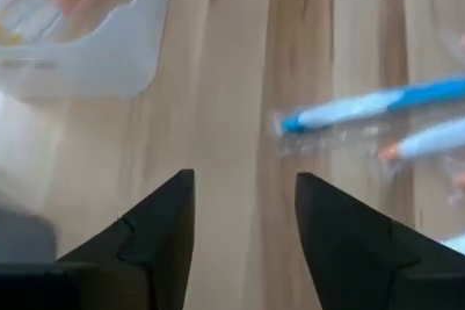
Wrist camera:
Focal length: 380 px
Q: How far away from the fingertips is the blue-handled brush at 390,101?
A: The blue-handled brush at 390,101 is 0.145 metres away.
